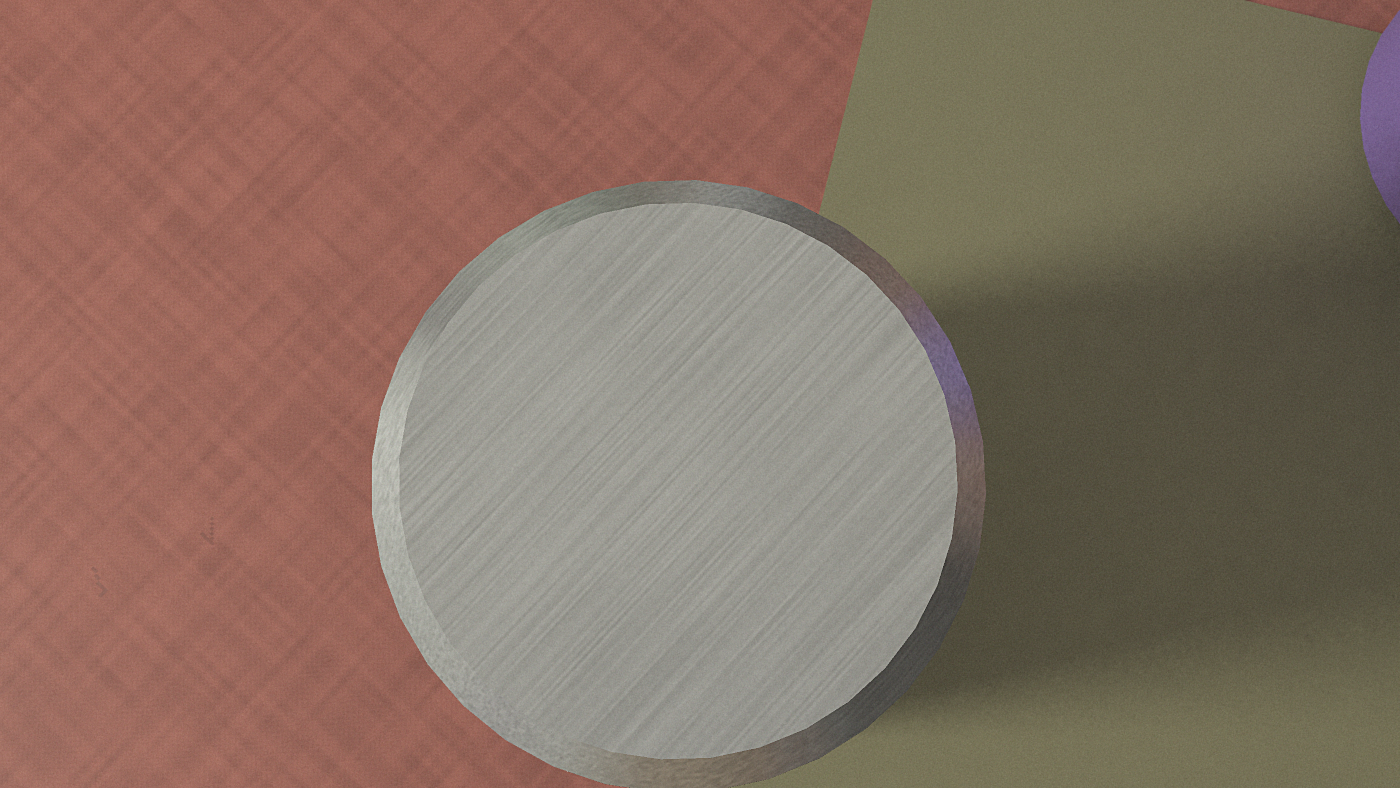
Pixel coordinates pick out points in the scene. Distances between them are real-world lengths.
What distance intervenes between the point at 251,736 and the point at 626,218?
0.15m

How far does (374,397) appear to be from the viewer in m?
0.31

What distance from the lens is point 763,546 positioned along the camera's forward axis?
195 millimetres

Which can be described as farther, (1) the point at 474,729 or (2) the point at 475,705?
(1) the point at 474,729

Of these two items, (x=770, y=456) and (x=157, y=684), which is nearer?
(x=770, y=456)

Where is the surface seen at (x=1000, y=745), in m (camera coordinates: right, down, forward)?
(0.054, 0.063, 0.299)

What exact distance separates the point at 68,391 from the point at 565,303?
0.494 ft

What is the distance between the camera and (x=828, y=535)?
195mm

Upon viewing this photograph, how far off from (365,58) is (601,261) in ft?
0.46

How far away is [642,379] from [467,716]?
0.408ft

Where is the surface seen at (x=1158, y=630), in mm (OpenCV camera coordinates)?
(83, 43, 302)

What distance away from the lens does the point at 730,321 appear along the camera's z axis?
0.652 ft

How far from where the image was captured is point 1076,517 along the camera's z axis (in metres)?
0.30

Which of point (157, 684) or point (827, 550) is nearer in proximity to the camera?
point (827, 550)

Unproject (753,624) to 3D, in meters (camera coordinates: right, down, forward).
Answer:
(0.006, 0.027, 0.193)

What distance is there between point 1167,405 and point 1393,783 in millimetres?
78

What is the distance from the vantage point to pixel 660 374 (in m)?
0.20

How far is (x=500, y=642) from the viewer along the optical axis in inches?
7.59

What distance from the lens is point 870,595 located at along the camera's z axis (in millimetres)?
194

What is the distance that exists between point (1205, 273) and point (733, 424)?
0.15 meters

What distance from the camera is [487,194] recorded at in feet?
1.03
